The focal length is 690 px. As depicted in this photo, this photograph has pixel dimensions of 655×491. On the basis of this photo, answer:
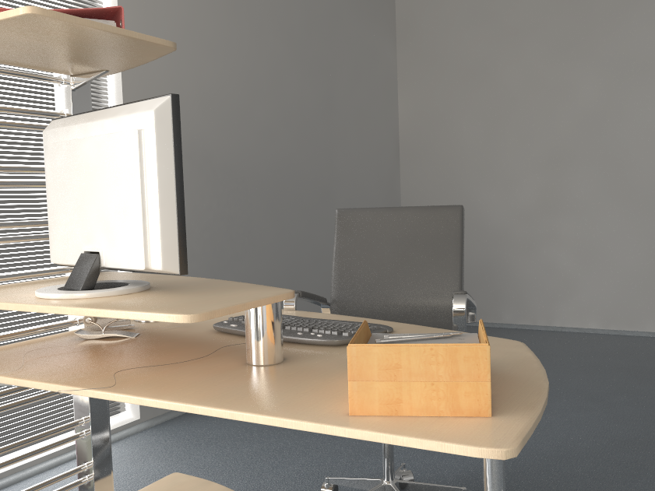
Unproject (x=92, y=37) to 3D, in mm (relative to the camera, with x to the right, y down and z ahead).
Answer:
(-523, -463, 1555)

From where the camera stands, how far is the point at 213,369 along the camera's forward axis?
1.46 m

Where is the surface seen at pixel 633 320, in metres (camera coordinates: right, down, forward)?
(2.28, 0.56, 5.08)

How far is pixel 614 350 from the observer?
4.61 metres

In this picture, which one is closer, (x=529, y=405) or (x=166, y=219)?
(x=529, y=405)

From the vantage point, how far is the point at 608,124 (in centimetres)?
507

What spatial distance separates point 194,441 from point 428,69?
3.80 meters

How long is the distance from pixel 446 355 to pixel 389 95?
4.91 meters

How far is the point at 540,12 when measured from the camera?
17.3ft

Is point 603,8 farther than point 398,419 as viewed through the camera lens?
Yes

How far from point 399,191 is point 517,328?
1519 mm

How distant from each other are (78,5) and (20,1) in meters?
0.30

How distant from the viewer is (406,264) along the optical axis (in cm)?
249

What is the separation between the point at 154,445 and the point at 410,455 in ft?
3.80

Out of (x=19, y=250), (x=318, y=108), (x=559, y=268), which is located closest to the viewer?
(x=19, y=250)

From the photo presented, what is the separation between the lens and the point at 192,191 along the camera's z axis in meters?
3.70

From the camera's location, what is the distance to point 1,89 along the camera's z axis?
284 cm

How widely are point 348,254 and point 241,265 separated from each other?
5.29 feet

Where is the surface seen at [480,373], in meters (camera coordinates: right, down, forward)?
(0.24, 0.20, 1.07)

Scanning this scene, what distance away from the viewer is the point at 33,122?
2969 millimetres

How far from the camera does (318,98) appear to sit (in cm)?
479

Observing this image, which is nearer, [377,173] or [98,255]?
[98,255]

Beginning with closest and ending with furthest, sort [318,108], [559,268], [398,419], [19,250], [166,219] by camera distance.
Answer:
[398,419] → [166,219] → [19,250] → [318,108] → [559,268]
